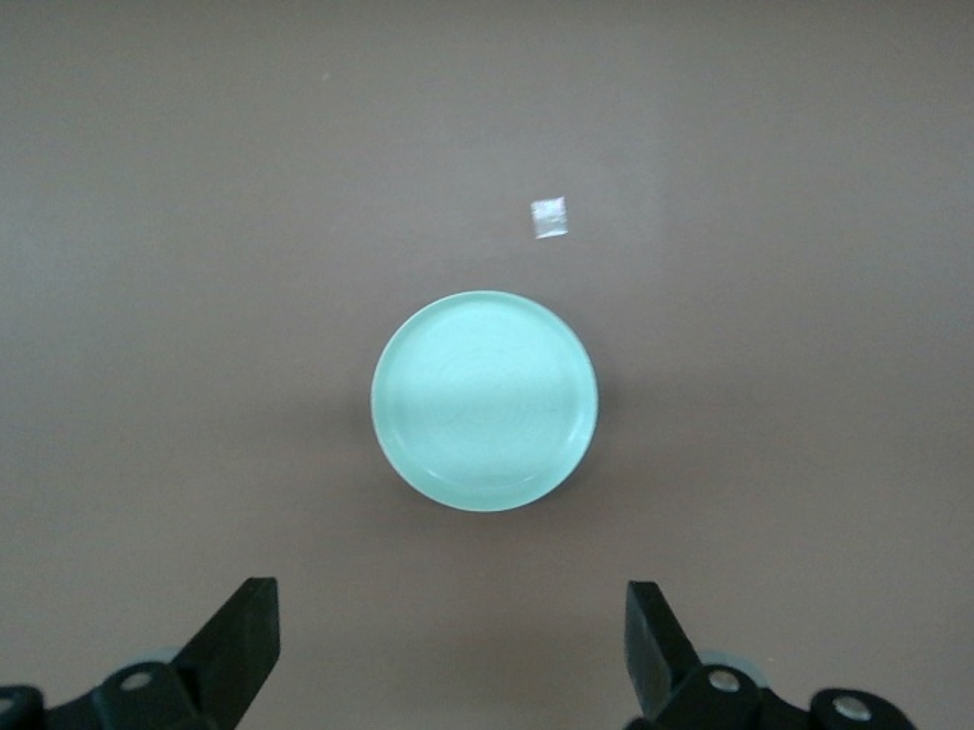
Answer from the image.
Measured from the fingertips, the green plate at x=484, y=402 is 0.336 m away.
